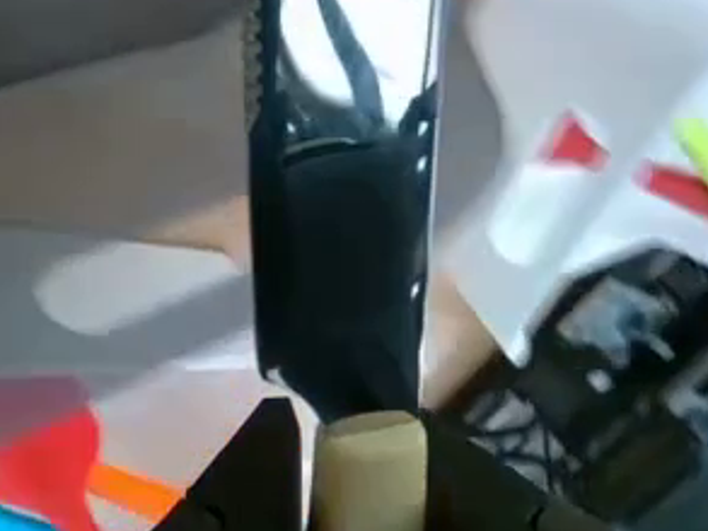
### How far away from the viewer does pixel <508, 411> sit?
Maybe 23.5in.

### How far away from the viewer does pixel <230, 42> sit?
Maybe 8.3in.

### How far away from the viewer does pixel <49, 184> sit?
Maybe 8.0in.

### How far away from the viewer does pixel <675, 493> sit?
Maybe 20.6in.

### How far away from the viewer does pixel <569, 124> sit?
Maybe 9.8in.

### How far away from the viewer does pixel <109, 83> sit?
Maybe 7.6in.

